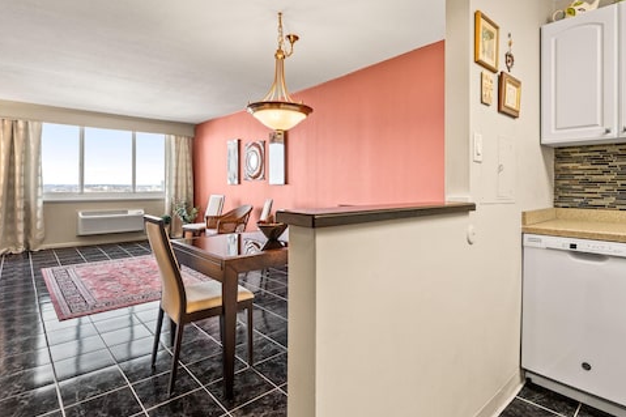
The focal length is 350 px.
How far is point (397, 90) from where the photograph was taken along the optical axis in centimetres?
332

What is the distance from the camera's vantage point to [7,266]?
4.68 meters

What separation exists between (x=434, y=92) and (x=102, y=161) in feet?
19.4

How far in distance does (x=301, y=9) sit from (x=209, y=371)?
95.1 inches

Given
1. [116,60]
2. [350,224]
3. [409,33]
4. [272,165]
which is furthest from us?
[272,165]

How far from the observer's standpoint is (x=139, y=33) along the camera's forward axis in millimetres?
2833

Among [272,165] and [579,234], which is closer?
[579,234]

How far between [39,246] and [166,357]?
4882 mm

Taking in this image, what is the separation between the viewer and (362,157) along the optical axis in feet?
12.2

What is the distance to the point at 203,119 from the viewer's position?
21.6 ft

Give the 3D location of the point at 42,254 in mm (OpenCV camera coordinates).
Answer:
(-4044, 673, 5442)

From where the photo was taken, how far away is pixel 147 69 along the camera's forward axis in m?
3.75

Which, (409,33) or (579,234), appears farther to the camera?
(409,33)

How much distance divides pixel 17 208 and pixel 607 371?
23.2 feet

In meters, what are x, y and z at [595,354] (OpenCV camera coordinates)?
(1.34, 0.69, 1.63)

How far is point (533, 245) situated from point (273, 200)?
12.3ft

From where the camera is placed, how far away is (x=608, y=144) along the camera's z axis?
2.04 metres

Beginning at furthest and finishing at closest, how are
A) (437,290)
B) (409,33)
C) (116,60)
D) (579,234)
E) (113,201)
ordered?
1. (113,201)
2. (116,60)
3. (409,33)
4. (579,234)
5. (437,290)

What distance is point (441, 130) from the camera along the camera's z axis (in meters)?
2.96

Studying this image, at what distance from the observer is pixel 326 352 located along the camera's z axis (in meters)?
0.90

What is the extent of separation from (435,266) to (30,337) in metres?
2.80

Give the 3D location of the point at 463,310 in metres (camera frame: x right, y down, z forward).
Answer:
(0.62, 0.41, 1.42)

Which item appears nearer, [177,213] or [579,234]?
[579,234]
